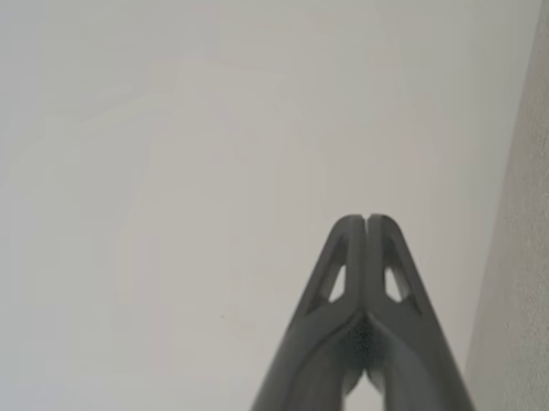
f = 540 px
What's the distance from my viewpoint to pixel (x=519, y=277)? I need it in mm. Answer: 358 millimetres
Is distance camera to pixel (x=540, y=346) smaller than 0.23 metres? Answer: No
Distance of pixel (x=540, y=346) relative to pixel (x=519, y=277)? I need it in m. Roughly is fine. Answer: 0.05 metres
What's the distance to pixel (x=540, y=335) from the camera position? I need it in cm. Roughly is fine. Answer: 32 centimetres
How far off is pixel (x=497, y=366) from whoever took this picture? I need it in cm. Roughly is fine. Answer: 42 centimetres
